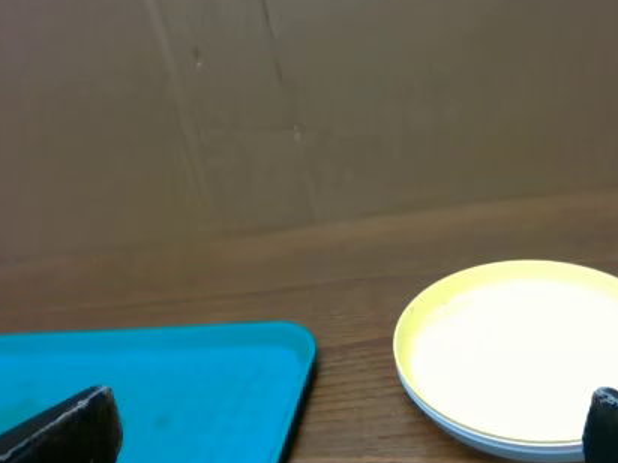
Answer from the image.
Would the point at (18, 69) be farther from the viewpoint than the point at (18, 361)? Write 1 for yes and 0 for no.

1

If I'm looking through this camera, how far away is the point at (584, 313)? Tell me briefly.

Estimated at 35.3 centimetres.

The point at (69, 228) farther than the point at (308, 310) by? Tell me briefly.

28.8 centimetres behind.

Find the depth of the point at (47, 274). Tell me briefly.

71.0 centimetres.

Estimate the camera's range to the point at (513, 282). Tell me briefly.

About 40.0 centimetres from the camera.

